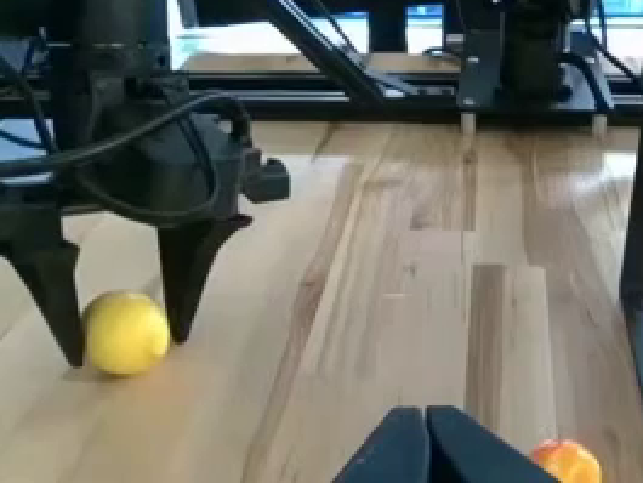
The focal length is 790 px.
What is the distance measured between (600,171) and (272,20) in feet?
0.945

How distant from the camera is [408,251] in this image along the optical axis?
1.661ft

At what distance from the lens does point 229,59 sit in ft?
2.653

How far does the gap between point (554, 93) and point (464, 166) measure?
118 mm

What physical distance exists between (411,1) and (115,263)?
1.898 feet

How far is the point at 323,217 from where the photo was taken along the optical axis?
0.553 meters

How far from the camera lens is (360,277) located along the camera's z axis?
48.3 centimetres

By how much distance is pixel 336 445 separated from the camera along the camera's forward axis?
1.190 ft

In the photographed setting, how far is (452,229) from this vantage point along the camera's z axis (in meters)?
0.524

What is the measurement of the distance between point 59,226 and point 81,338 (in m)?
0.065

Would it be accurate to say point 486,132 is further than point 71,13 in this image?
Yes

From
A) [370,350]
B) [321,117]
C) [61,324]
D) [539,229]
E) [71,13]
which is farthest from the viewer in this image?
[321,117]

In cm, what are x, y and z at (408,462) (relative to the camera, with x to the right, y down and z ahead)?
(0.9, 2.4, 8.3)

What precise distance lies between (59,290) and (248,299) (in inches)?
4.97

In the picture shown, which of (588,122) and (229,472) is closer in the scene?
(229,472)

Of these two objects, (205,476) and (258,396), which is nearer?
(205,476)

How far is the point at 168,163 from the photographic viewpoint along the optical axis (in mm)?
352

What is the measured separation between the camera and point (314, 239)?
1.730ft

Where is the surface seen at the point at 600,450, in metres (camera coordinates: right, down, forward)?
(0.127, 0.095, 0.346)

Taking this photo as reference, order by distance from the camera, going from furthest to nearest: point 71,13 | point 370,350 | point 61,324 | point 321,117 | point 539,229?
1. point 321,117
2. point 539,229
3. point 370,350
4. point 61,324
5. point 71,13

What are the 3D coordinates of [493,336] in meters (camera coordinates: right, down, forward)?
(0.094, 0.052, 0.425)

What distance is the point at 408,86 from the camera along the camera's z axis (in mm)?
681

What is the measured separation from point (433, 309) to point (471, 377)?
0.204 ft
